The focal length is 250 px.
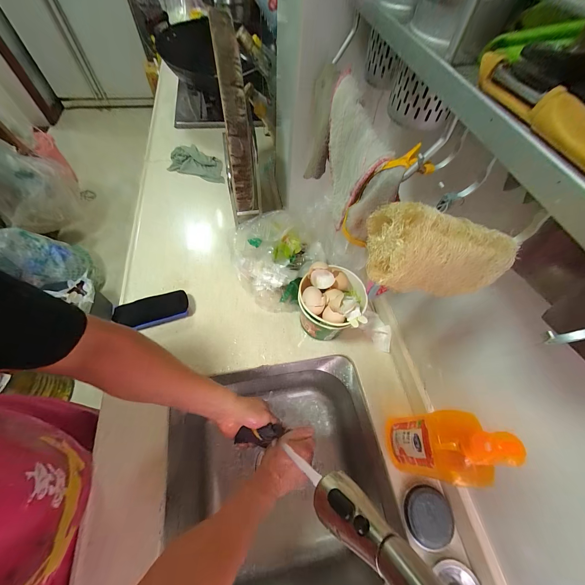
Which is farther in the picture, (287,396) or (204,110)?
(204,110)

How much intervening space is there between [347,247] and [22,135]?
2186mm

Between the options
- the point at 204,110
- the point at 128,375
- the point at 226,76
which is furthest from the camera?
the point at 204,110

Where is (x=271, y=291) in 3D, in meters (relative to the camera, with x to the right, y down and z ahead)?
(-0.049, -0.002, 0.572)

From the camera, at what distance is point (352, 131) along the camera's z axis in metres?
0.287

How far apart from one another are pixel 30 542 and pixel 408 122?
55.7 cm

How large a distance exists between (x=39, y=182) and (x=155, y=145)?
0.956 m

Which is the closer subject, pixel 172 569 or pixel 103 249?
pixel 172 569

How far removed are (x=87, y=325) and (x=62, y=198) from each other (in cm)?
153.7

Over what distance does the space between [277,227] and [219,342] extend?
0.297 metres

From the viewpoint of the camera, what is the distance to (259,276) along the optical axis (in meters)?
0.544

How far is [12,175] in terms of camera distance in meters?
1.216

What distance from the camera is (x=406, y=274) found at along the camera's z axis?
147 mm

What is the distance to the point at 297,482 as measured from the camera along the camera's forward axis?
0.423m

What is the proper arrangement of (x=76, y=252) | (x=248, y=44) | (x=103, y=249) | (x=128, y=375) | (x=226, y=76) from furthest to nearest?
(x=103, y=249) > (x=76, y=252) > (x=248, y=44) > (x=226, y=76) > (x=128, y=375)

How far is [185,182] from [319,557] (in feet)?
3.478

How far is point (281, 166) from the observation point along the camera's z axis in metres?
0.807

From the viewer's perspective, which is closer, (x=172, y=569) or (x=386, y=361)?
(x=172, y=569)

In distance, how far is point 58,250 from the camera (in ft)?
4.317

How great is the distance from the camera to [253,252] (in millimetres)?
583

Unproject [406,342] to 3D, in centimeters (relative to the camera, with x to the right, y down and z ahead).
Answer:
(24.0, 10.5, 52.1)

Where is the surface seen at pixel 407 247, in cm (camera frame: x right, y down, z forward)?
(6.4, -2.5, 13.7)

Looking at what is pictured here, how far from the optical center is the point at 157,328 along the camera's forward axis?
0.549 meters
